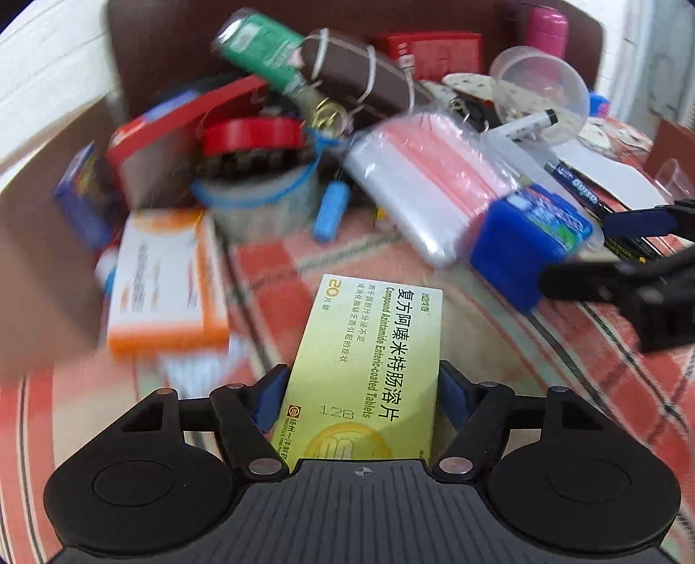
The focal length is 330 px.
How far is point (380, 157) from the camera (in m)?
0.20
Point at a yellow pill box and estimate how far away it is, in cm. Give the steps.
Pixel: (369, 369)
Opposite edges: (292, 370), (437, 386)
Size in the image = sqrt((437 - 292)**2 + (386 - 370)**2) = 146 px
True size ~ 6.3 cm
Distance from the camera = focal length * true size / size in the image = 330 * 6.3 / 146 = 14.2 cm
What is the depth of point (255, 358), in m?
0.17
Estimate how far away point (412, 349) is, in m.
0.14
